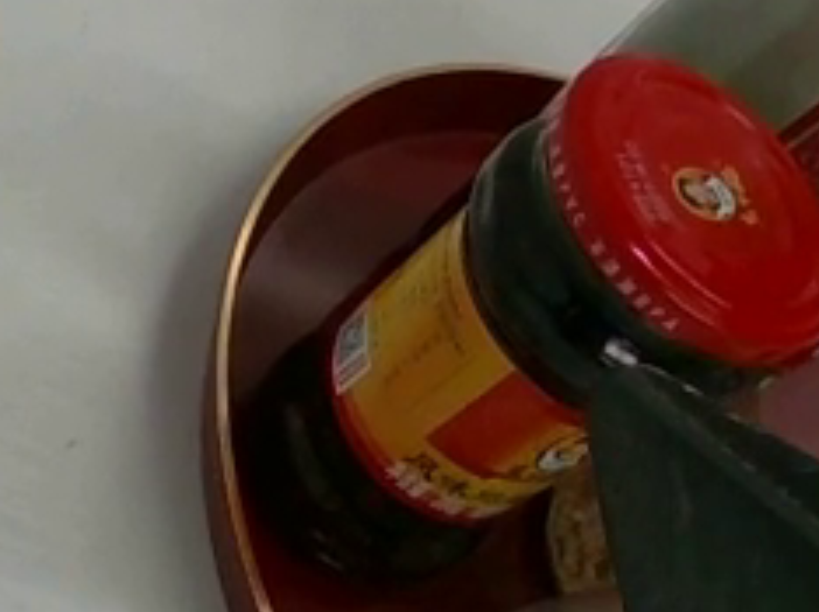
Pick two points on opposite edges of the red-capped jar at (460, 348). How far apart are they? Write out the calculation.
Real span ~ 13.5 cm
Edges: (264, 463), (789, 156)
Span in the image = sqrt((789 - 264)**2 + (463 - 156)**2) = 608 px
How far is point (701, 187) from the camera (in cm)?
25.5
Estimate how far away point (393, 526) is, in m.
0.311
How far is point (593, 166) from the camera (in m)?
0.247
